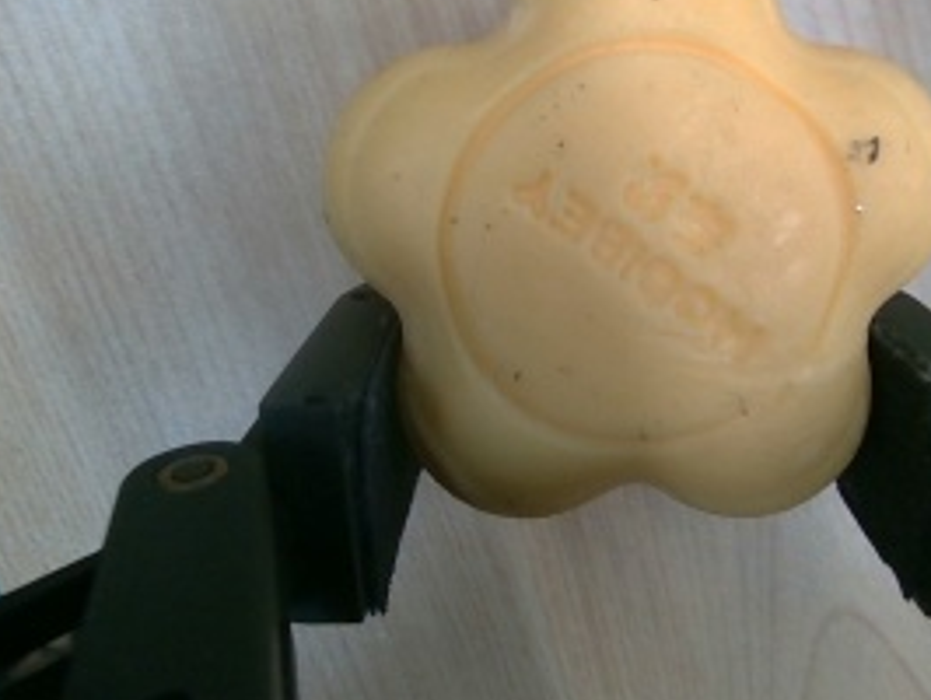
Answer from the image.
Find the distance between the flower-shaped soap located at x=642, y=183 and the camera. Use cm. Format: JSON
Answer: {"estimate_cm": 6.7}
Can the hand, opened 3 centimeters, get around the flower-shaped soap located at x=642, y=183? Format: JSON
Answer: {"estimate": false}
